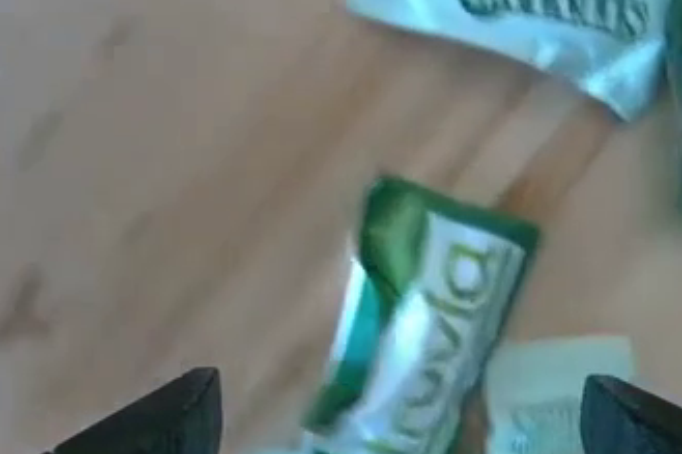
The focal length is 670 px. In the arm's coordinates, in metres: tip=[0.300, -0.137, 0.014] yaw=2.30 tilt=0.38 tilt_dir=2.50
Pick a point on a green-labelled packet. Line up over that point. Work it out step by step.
Green-labelled packet: at (444, 253)
Going straight down, the gripper lands at: (385, 384)
Offset right in the picture ≈ 0.011 m
Offset up in the picture ≈ 0.023 m
Picture right, in the arm's axes = (cos(yaw), sin(yaw)) = (cos(2.30), sin(2.30)) = (-0.666, 0.746)
Picture up, in the arm's axes = (-sin(yaw), cos(yaw)) = (-0.746, -0.666)
Move = offset right × picture right + offset up × picture up = 0.011 × (-0.666, 0.746) + 0.023 × (-0.746, -0.666) = (-0.024, -0.007) m
Target = tip + move = (0.300, -0.137) + (-0.024, -0.007) = (0.276, -0.144) m
Length of the move = √((-0.024)² + (-0.007)²) = 0.025 m
Already lined up (within 0.02 m)? 0.025 ≥ 0.02, so no
